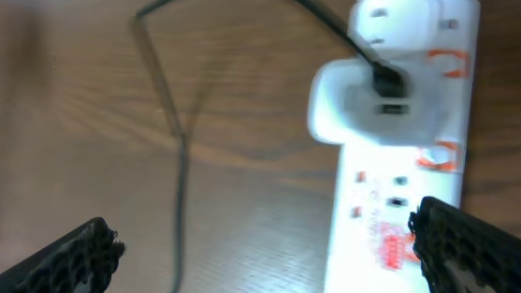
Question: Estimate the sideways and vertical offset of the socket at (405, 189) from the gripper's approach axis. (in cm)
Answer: It's 9.0 centimeters right and 3.9 centimeters down.

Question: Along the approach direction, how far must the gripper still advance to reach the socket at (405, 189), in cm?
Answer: Roughly 7.5 centimeters ahead of the tips.

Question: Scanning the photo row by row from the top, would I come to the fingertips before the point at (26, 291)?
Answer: Yes.

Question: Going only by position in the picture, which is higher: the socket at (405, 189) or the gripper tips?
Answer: In the picture, the socket at (405, 189) appears higher than the gripper tips.

